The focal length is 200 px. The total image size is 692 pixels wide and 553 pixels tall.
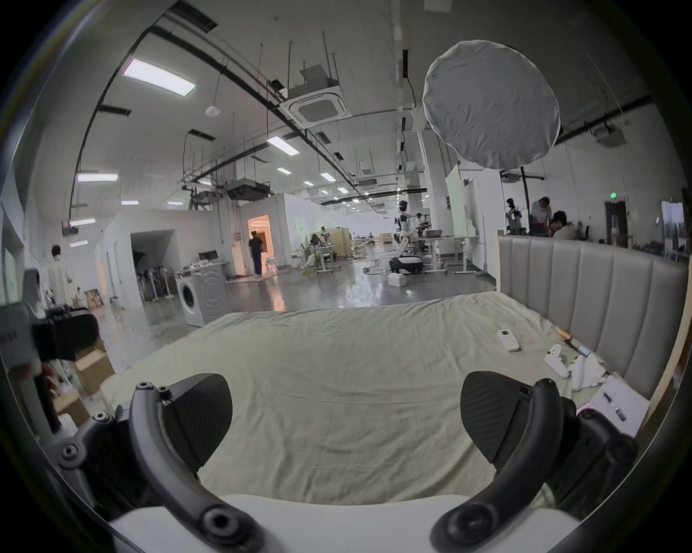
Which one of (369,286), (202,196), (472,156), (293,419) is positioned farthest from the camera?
(202,196)

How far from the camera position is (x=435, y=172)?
16.954 ft

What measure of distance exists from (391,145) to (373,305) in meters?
7.126

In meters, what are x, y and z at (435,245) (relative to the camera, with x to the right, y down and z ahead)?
(2.253, -0.791, 4.808)

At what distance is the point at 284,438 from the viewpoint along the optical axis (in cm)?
36.4

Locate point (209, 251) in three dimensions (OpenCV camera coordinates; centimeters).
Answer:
(-516.5, -94.5, 663.5)

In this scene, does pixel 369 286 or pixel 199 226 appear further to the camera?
pixel 199 226

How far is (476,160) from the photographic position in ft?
3.327

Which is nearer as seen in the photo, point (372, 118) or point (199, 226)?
point (372, 118)

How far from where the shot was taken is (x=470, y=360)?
0.544 meters

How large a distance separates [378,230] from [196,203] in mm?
7114

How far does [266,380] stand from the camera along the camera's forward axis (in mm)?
595

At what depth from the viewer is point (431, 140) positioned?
16.376 feet

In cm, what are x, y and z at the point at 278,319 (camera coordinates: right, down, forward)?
(-40.8, 26.0, 118.2)

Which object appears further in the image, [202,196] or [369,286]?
[202,196]

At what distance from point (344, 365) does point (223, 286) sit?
2752 millimetres

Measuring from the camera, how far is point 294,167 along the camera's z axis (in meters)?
7.284

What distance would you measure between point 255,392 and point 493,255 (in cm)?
341.7

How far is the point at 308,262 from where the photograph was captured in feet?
21.694

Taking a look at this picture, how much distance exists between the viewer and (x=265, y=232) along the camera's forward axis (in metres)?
7.398

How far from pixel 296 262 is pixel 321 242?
1.192 metres

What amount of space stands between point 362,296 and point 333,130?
6.340m

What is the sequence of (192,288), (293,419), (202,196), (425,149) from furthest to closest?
(202,196) > (425,149) > (192,288) > (293,419)
